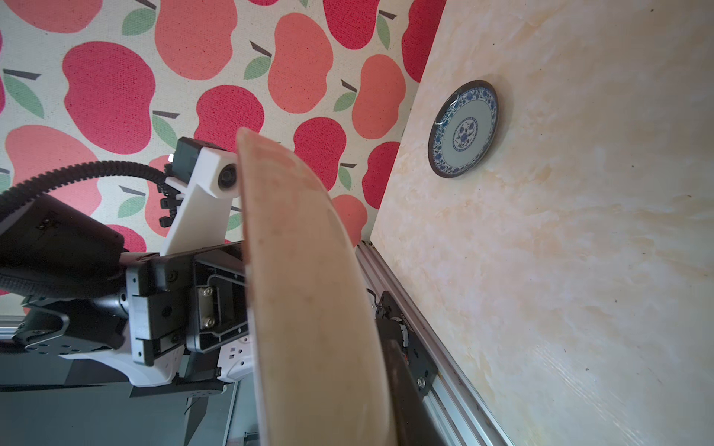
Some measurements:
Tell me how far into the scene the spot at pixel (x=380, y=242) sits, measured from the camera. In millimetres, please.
Approximately 636 mm
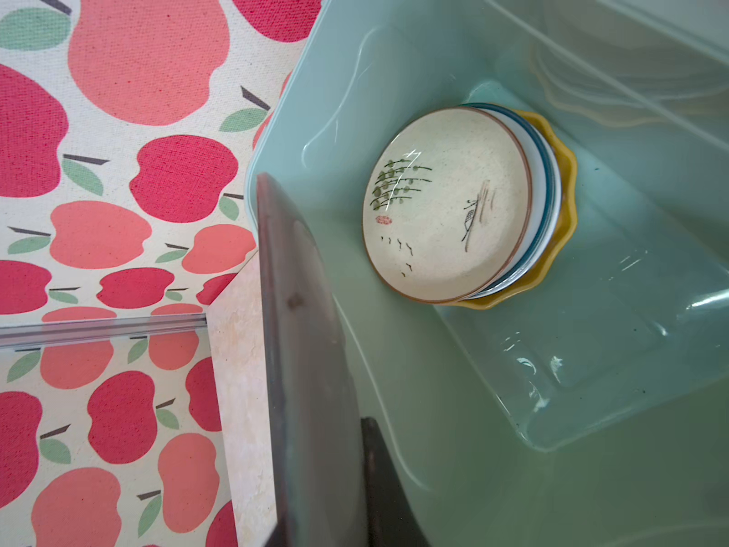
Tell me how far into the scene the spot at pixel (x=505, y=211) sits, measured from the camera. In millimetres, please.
Approximately 274 mm
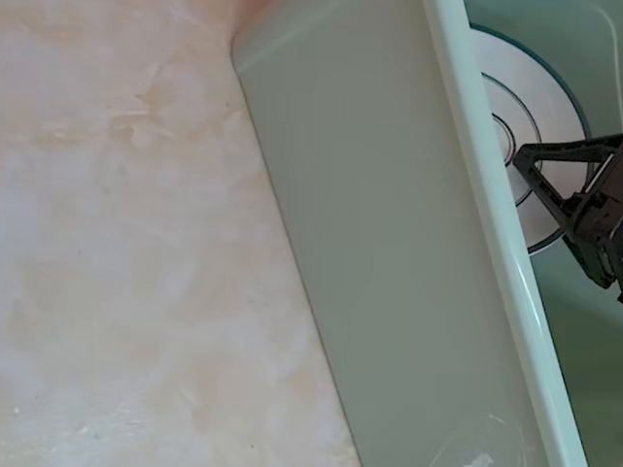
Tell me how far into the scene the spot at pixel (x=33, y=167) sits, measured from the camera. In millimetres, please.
Approximately 369 mm
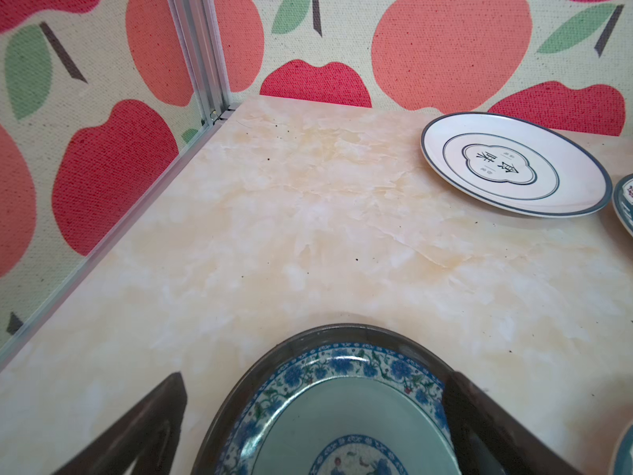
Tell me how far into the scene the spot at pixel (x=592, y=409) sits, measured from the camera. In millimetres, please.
Approximately 154 mm
